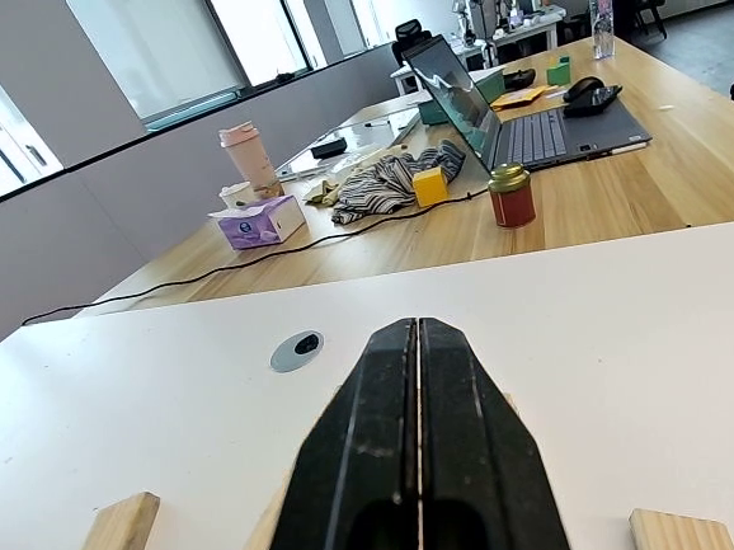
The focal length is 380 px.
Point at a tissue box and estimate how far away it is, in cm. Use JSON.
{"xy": [267, 222], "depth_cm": 71.2}
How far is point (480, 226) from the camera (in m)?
0.533
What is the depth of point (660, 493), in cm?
19.9
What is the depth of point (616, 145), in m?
0.586
